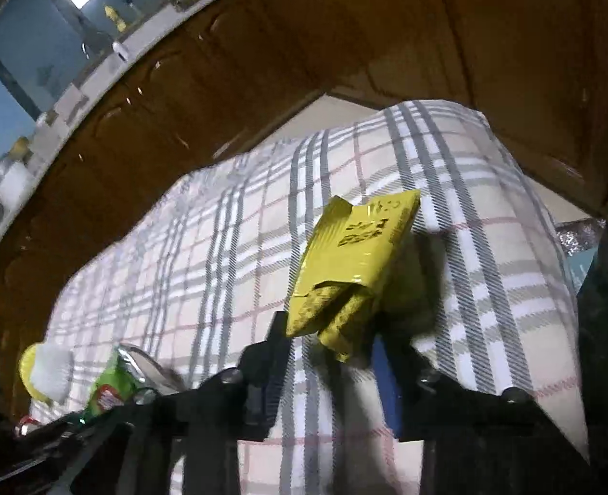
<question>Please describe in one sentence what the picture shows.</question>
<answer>A two-fingered gripper has a crumpled yellow wrapper between its fingers above a surface covered with plaid cloth, with a green packet to the left and brown wooden cabinets in the background.</answer>
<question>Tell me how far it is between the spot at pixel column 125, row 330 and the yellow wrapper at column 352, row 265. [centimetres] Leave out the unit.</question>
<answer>23.9</answer>
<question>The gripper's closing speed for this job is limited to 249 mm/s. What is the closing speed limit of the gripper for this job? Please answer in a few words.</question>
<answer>249 mm/s</answer>
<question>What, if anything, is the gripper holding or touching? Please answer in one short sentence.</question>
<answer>The gripper appears to be holding a crumpled yellow wrapper between its fingers.</answer>
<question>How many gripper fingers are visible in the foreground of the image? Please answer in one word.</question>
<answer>Two</answer>
